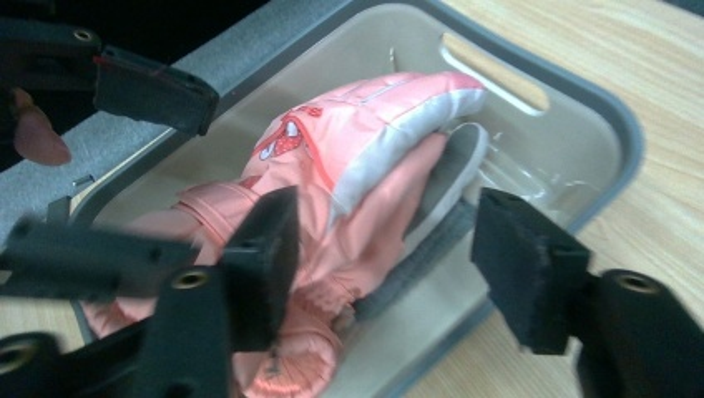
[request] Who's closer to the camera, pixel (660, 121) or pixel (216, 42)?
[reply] pixel (660, 121)
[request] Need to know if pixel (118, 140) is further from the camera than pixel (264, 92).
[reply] yep
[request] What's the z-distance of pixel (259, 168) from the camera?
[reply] 15.9 centimeters
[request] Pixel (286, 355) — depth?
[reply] 15.2 centimeters
